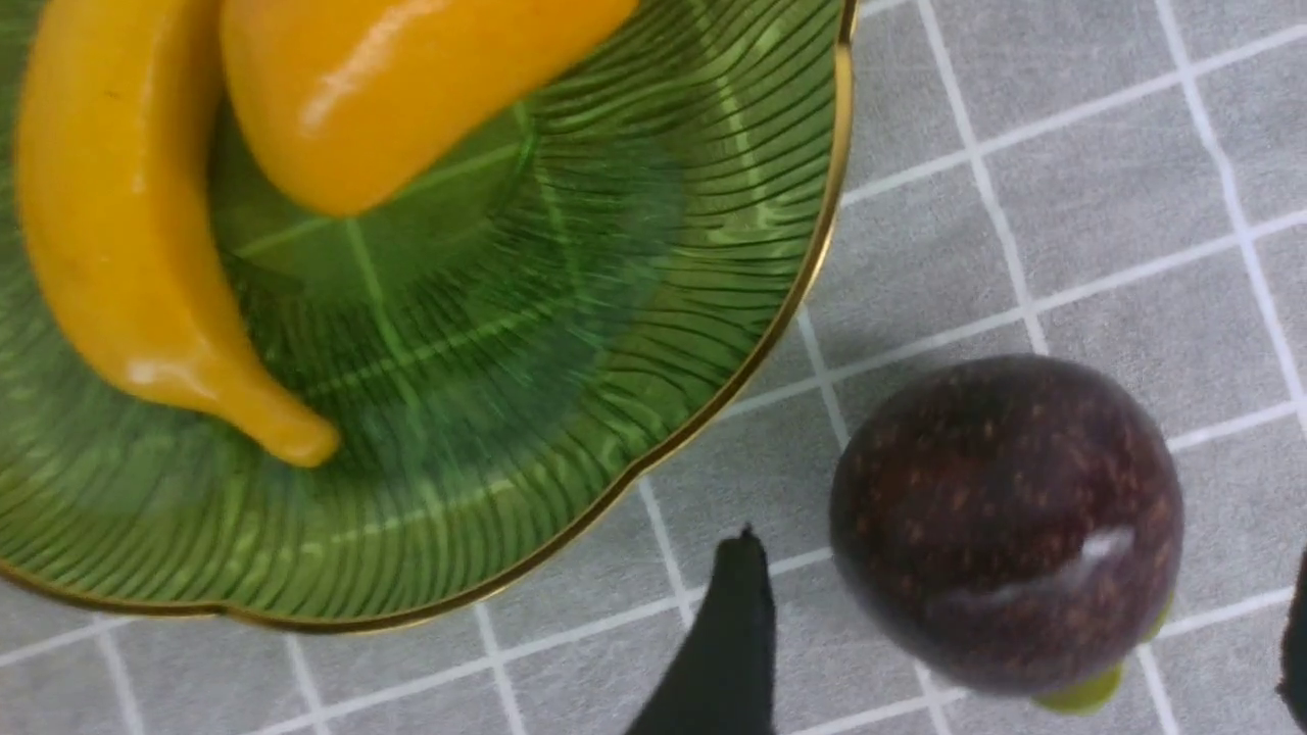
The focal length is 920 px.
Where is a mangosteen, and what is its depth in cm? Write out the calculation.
Pixel: (1006, 510)
Opposite edges: (890, 396), (1138, 644)
Size in the image = √((1138 - 890)² + (644 - 396)²) = 351 px
Actual size ≈ 6.0 cm
Distance = focal length × actual size / size in the image = 920 × 6.0 / 351 = 15.7 cm
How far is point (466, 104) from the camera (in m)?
0.19
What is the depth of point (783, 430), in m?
0.22
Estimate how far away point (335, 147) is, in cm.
18.6
